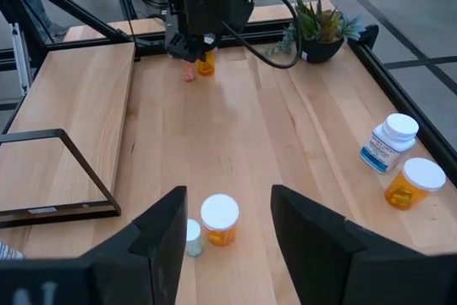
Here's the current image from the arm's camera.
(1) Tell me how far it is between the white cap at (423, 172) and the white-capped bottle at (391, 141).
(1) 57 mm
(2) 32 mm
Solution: 1
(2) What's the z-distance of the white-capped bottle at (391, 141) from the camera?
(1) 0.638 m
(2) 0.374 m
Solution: 2
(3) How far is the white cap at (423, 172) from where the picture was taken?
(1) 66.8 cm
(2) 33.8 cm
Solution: 2
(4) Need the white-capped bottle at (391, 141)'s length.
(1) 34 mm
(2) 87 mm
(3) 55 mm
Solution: 2
